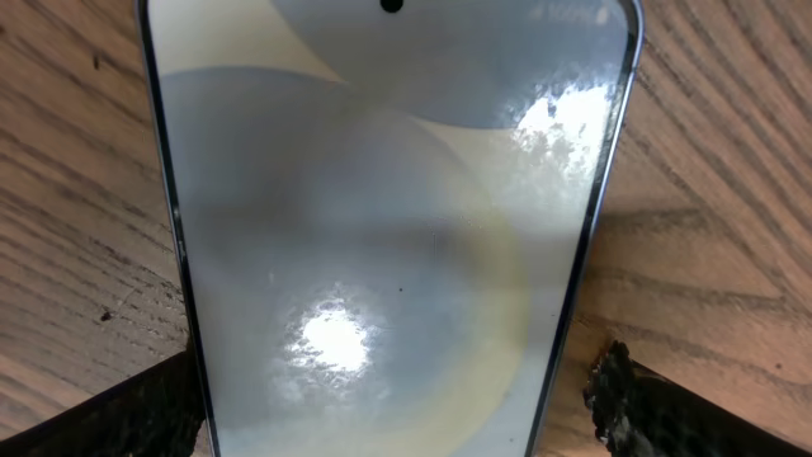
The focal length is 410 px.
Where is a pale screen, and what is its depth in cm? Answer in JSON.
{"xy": [381, 229], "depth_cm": 8.1}
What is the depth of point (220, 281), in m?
0.085
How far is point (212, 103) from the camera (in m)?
0.072
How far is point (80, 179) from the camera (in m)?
0.078
